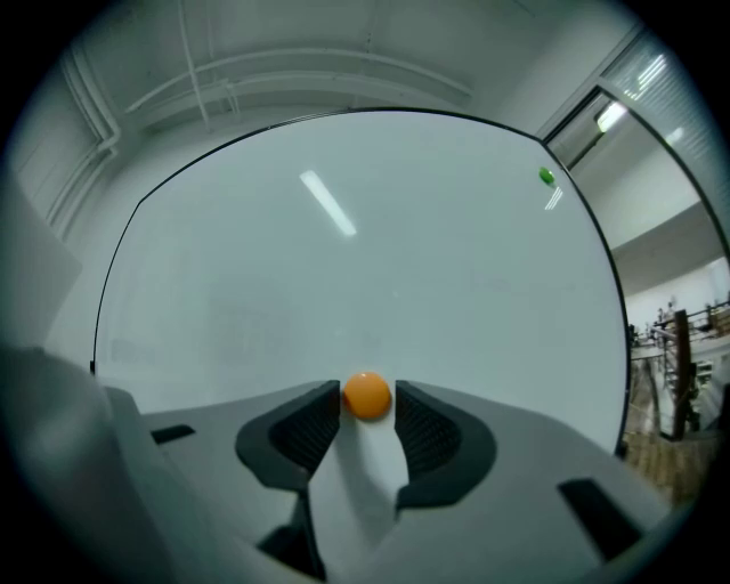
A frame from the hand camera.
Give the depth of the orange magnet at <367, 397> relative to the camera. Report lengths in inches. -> about 4.2 inches
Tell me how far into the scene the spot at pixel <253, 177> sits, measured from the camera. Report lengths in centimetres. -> about 18.4 centimetres
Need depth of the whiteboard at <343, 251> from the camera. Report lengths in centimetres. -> about 13.7 centimetres
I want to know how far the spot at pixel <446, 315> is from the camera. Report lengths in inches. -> about 4.6 inches
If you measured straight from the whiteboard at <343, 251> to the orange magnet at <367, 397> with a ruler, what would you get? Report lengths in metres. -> about 0.112 metres
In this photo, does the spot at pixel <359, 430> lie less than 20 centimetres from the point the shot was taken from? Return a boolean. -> true
